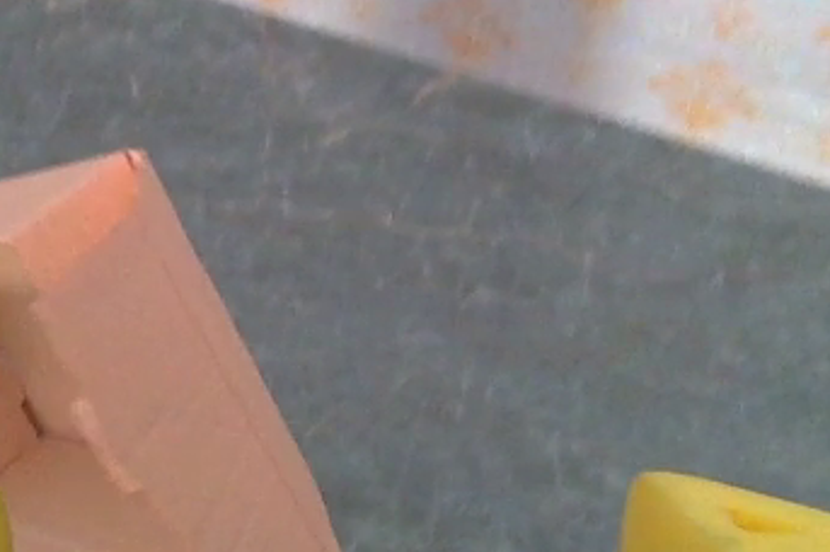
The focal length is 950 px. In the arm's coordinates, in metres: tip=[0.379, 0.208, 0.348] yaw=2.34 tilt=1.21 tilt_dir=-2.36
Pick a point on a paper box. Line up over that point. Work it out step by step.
Paper box: at (153, 391)
Where the gripper would land: below the picture
Offset right in the picture ≈ -0.040 m
Offset up in the picture ≈ 0.072 m
Picture right, in the arm's axes = (cos(yaw), sin(yaw)) = (cos(2.34), sin(2.34)) = (-0.696, 0.718)
Picture up, in the arm's axes = (-sin(yaw), cos(yaw)) = (-0.718, -0.696)
Move = offset right · picture right + offset up · picture up = -0.040 · (-0.696, 0.718) + 0.072 · (-0.718, -0.696) = (-0.024, -0.079) m
New position = tip + move = (0.379, 0.208) + (-0.024, -0.079) = (0.355, 0.129) m
Length of the move = √((-0.024)² + (-0.079)²) = 0.083 m
Already lined up (within 0.02 m)? 0.083 ≥ 0.02, so no
